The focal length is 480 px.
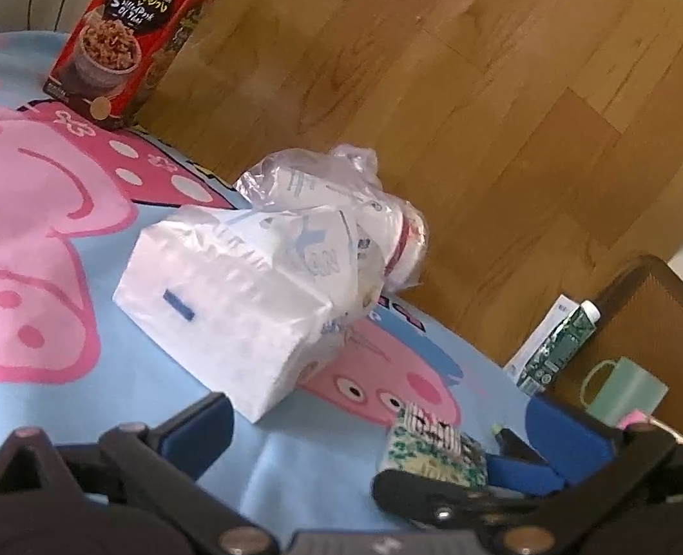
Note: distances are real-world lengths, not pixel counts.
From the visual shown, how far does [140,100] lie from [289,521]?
0.40 m

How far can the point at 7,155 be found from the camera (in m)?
0.23

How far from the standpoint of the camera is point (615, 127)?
0.48m

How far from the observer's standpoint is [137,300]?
19.4 cm

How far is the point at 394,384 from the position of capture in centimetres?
30.8

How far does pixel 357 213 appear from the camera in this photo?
425 millimetres

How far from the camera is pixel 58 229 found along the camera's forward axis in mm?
209

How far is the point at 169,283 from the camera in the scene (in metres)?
0.19

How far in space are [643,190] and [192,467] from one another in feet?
1.92

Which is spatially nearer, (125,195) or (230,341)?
(230,341)

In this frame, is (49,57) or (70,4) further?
(70,4)

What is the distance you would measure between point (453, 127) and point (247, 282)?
406 millimetres

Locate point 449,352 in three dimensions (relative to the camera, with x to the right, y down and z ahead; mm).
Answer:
(101, 71, 440)

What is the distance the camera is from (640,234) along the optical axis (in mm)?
523

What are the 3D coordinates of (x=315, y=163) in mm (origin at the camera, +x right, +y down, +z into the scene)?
(-24, -102, 423)

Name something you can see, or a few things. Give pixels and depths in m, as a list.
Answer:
- green mug (626, 390): 0.506 m

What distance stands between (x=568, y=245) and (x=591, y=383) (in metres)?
0.18

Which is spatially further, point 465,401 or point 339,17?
point 339,17
